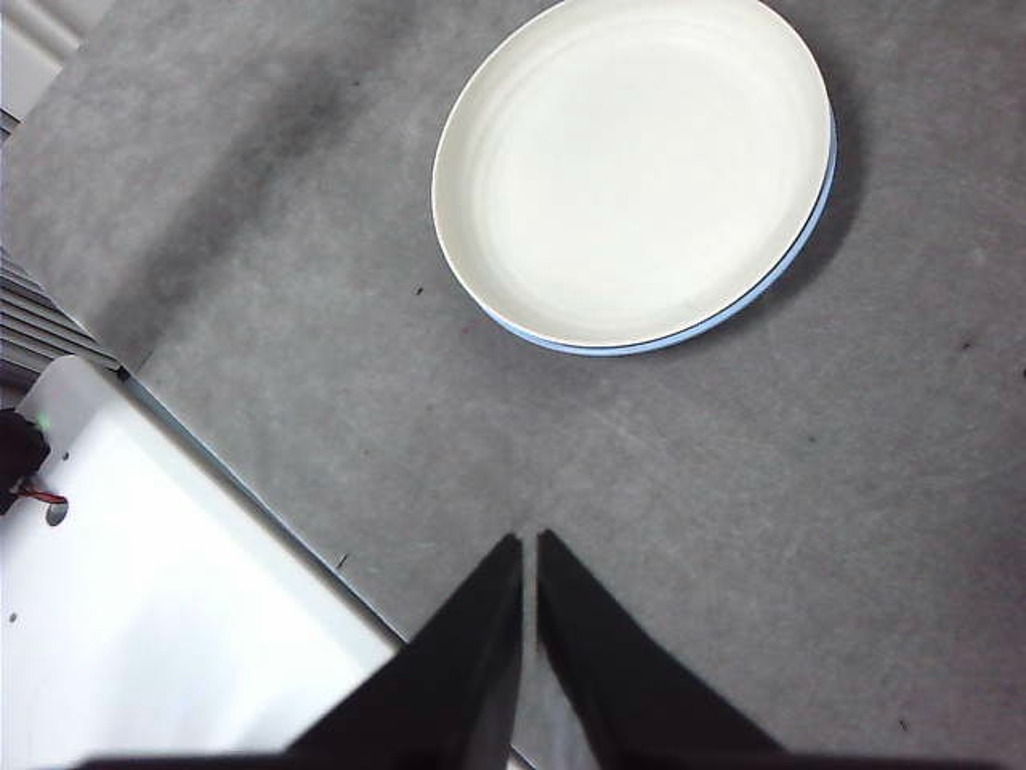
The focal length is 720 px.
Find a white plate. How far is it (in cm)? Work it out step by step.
Position in the image: (635, 159)
Endpoints: (433, 176), (829, 176)
Apparent span = 829 − 433 = 396 px
Real span ≈ 20.5 cm
Depth = focal length × real span ÷ apparent span = 720 × 20.5 ÷ 396 = 37.3 cm
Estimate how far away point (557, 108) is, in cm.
42.0
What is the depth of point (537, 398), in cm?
37.5
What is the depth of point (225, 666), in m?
0.39
